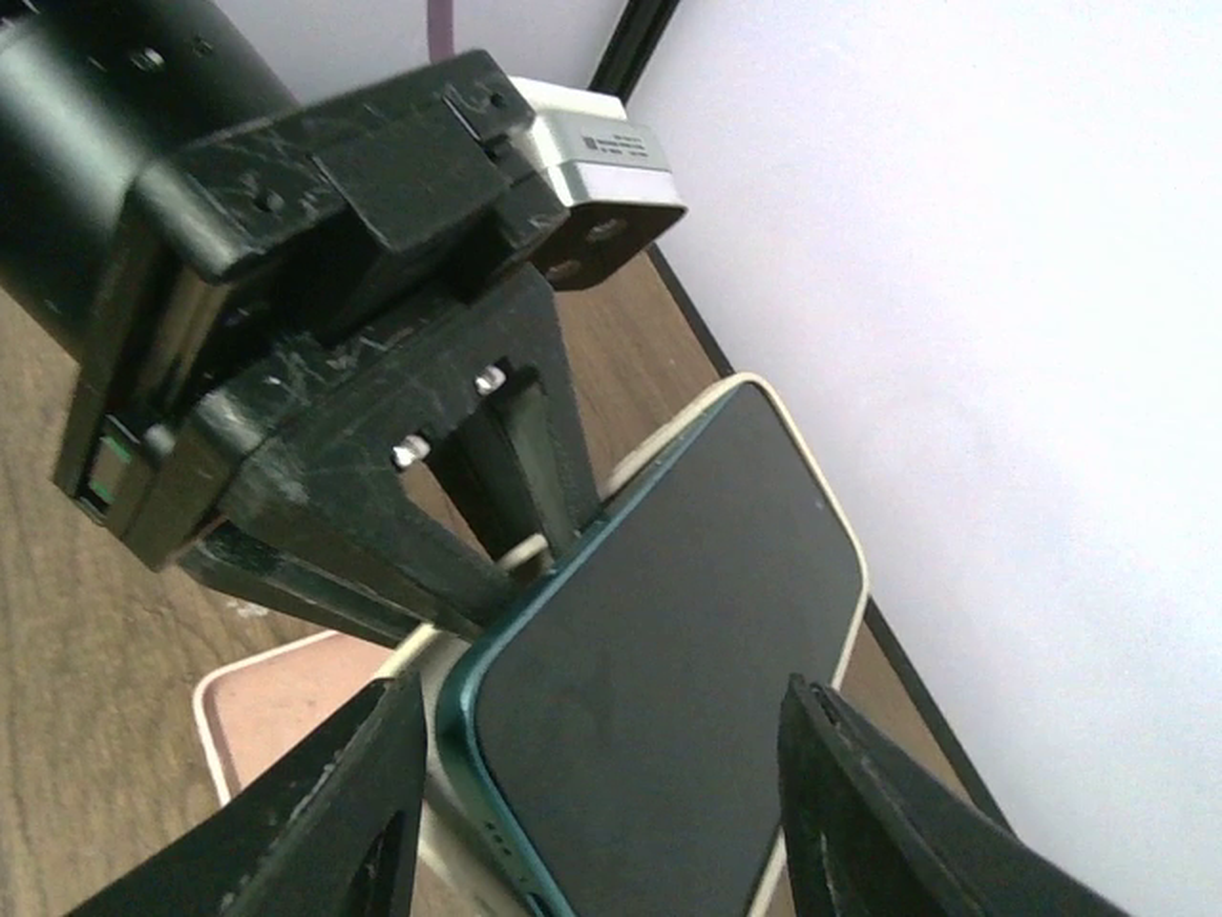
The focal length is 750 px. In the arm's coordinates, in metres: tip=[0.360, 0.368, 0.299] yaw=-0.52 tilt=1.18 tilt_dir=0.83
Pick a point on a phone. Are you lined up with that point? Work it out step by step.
Phone: pixel (608, 721)
Spot straight below the gripper: (568, 762)
Error right in the image ≈ 0.008 m
Error up in the image ≈ 0.008 m
Image right, in the arm's axes = (cos(yaw), sin(yaw)) = (cos(-0.52), sin(-0.52)) = (0.868, -0.497)
Image up, in the arm's axes = (-sin(yaw), cos(yaw)) = (0.497, 0.868)
Move = error right × image right + error up × image up = 0.008 × (0.868, -0.497) + 0.008 × (0.497, 0.868) = (0.011, 0.003) m
New position = tip + move = (0.360, 0.368) + (0.011, 0.003) = (0.371, 0.371) m
Distance to move = √(0.011² + 0.003²) = 0.011 m
Lined up (within 0.02 m)? 0.011 < 0.02, so yes
